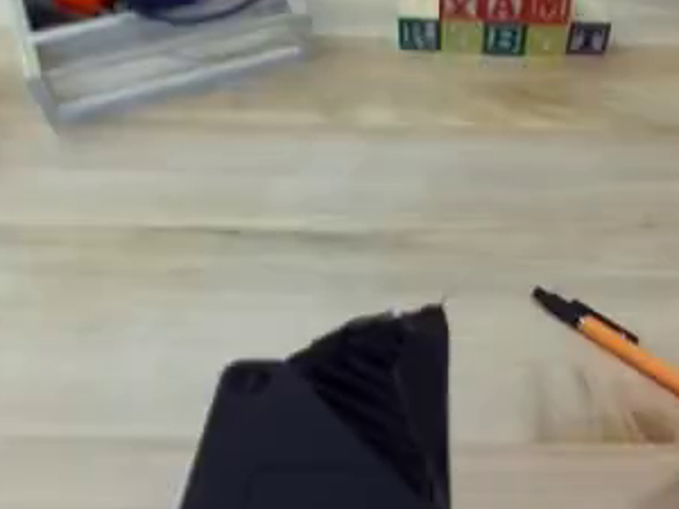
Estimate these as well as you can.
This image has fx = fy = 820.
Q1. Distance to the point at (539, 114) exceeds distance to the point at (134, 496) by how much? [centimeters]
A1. ~13.7 cm

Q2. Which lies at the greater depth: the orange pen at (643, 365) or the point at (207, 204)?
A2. the point at (207, 204)

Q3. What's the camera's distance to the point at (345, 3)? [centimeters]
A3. ~63.8 cm

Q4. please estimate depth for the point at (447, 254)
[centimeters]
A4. ~48.8 cm

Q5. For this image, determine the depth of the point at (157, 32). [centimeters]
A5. ~58.0 cm

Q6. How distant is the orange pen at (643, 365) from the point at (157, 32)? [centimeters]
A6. ~38.5 cm

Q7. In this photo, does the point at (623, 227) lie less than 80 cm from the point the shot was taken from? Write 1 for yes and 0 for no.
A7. 1

